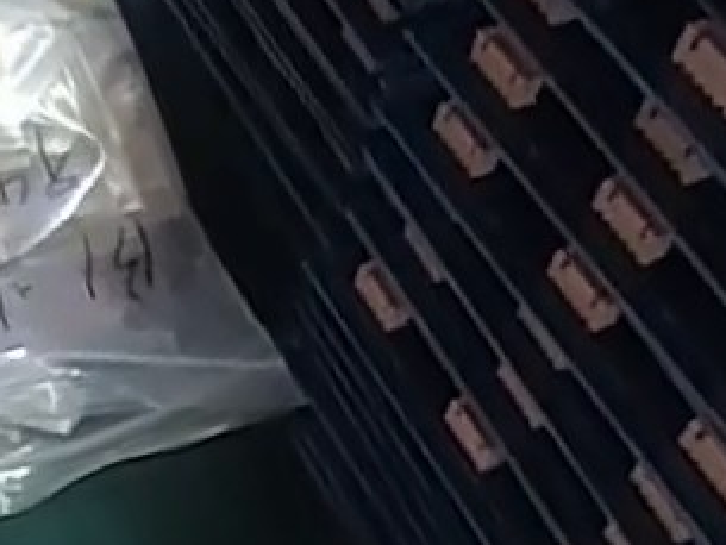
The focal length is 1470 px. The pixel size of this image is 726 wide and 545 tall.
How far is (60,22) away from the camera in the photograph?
0.461 meters

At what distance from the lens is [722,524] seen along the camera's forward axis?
0.259m

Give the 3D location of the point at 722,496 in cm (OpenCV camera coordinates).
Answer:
(6.2, 3.9, 25.6)

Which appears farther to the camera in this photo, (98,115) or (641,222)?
(98,115)

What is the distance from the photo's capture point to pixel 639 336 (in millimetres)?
268

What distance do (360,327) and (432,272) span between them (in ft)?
0.097

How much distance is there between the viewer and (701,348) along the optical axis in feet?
0.829

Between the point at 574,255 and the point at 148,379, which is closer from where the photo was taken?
the point at 574,255

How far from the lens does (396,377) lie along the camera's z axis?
34.6cm

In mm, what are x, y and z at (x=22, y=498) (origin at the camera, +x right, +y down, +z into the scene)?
(-87, 58, 373)

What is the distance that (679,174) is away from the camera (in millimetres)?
250

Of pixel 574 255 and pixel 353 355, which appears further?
pixel 353 355

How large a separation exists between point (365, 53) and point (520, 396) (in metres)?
0.101

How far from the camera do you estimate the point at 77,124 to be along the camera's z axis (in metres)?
0.418

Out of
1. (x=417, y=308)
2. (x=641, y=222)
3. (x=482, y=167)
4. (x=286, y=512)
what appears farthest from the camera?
(x=286, y=512)

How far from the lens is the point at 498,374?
311 millimetres

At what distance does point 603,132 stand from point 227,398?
0.528 feet

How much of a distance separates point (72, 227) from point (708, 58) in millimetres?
212

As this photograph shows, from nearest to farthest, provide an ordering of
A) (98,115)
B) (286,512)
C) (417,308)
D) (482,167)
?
1. (482,167)
2. (417,308)
3. (286,512)
4. (98,115)

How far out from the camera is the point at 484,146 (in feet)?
0.949

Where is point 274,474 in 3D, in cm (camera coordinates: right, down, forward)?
(-2.3, 5.3, 38.4)

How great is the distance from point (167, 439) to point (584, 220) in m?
0.156
